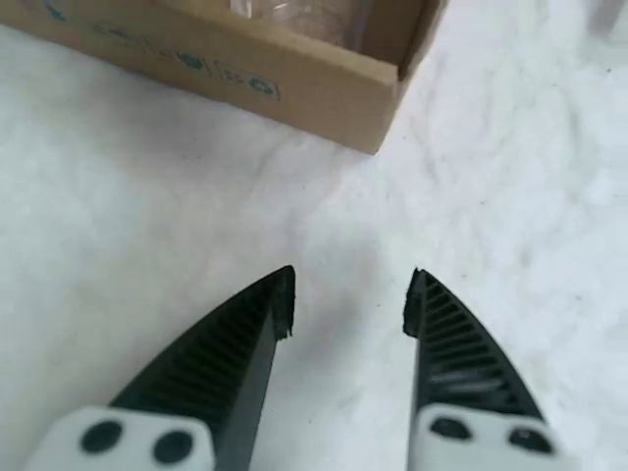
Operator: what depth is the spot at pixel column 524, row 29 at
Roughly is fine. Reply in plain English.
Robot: Roughly 17 centimeters from the viewpoint.
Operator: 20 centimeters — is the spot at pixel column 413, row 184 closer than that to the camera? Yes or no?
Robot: Yes.
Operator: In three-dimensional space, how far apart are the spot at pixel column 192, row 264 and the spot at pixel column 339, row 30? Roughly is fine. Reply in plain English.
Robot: Looks like 10 centimeters.
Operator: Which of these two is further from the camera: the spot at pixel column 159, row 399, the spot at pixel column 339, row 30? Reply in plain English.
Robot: The spot at pixel column 339, row 30 is the more distant one.
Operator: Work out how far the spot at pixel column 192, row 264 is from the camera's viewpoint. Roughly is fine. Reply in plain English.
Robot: It's roughly 16 centimeters from the lens.
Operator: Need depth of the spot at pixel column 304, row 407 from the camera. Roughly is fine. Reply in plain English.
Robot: It's 15 centimeters away.
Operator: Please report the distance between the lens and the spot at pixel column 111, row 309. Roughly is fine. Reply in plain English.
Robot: I'd say 16 centimeters.
